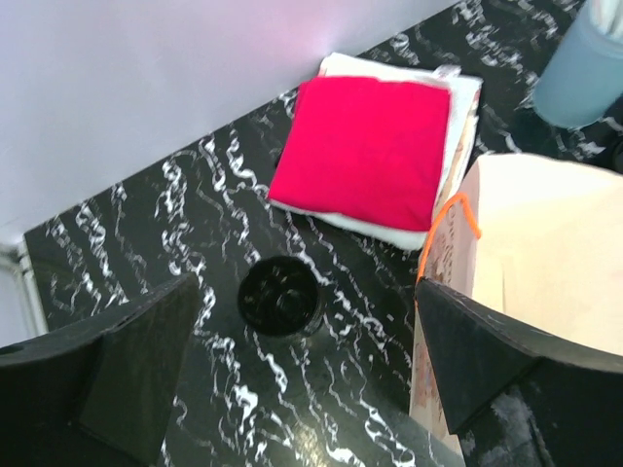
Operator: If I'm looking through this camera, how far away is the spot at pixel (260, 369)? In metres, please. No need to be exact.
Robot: about 0.51 m
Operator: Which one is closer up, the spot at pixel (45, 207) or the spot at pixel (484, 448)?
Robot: the spot at pixel (484, 448)
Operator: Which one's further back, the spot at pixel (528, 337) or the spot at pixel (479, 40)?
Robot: the spot at pixel (479, 40)
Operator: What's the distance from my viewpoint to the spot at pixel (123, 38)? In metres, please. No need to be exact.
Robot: about 0.45 m
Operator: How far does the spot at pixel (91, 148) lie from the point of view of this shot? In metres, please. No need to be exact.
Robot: about 0.56 m
